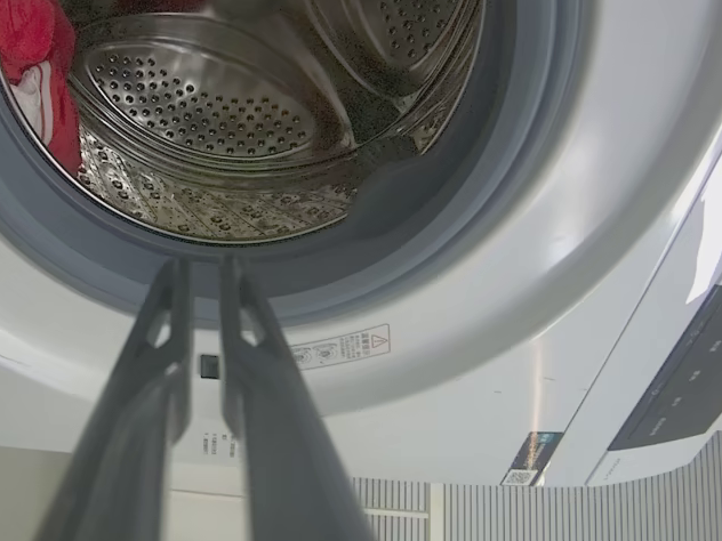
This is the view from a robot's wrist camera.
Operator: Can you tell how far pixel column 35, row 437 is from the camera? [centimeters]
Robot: Roughly 40.2 cm from the viewpoint.
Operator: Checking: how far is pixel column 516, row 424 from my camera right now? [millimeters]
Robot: It's 435 mm away.
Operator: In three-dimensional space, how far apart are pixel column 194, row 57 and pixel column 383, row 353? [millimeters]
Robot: Around 449 mm, point to point.
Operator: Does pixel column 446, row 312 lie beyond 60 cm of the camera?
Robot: nope
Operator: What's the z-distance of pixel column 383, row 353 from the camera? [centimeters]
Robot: I'd estimate 40.7 cm.
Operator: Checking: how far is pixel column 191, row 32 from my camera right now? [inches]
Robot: 24.7 in.
